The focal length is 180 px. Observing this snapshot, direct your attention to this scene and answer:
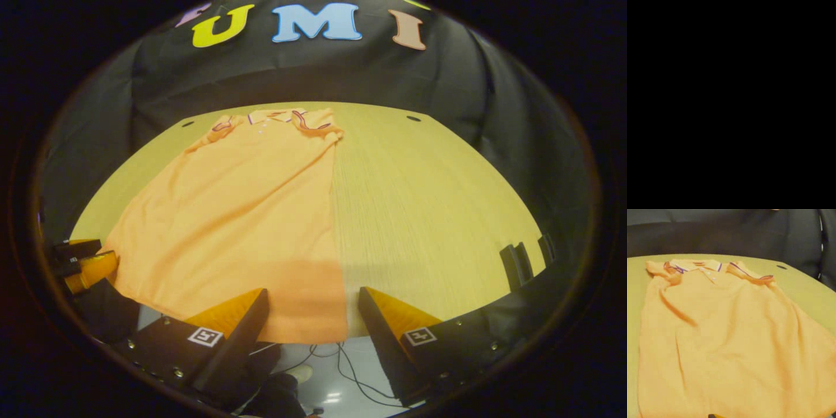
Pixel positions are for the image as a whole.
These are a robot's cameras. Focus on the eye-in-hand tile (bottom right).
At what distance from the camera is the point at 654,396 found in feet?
0.50

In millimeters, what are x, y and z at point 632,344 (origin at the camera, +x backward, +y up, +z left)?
(-216, -48, 143)

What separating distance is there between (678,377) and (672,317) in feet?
0.46

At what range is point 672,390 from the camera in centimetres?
16.6

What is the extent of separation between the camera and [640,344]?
0.714 feet

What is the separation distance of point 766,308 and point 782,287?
0.21 meters

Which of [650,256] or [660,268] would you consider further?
[650,256]

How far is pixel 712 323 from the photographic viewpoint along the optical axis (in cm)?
29.4

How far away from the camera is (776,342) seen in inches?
11.13

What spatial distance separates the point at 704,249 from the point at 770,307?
622 millimetres

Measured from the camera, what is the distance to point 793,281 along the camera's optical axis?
2.156ft

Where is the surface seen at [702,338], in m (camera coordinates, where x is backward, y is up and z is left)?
(-0.254, -0.043, 0.043)

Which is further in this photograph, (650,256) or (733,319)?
(650,256)

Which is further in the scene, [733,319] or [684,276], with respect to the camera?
[684,276]

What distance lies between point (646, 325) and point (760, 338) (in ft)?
0.63

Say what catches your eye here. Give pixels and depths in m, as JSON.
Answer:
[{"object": "orange shirt", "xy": [731, 350], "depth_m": 0.244}]

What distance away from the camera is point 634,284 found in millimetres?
396

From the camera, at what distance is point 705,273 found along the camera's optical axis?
0.51 meters
